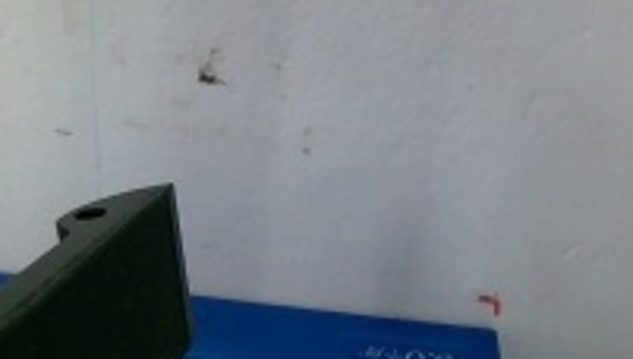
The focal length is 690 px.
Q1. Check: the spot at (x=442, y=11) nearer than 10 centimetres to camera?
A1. No

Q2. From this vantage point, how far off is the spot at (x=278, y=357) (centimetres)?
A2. 24.1 centimetres

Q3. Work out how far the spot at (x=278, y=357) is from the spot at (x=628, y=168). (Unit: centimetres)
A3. 14.4 centimetres

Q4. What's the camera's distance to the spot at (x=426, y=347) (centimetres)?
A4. 24.8 centimetres

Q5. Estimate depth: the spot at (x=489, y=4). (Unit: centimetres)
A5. 23.2 centimetres

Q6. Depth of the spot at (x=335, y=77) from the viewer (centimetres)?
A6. 24.8 centimetres

